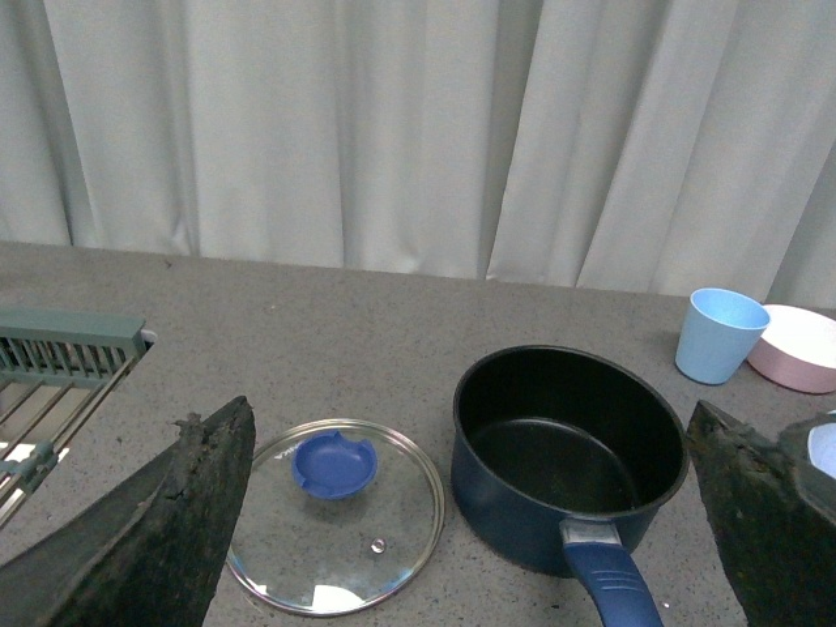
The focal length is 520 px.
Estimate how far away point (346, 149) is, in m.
0.64
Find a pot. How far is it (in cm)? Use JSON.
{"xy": [570, 456], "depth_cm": 44.9}
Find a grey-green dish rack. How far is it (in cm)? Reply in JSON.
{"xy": [65, 359], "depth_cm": 60.6}
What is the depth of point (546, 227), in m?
0.67
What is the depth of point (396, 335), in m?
0.60
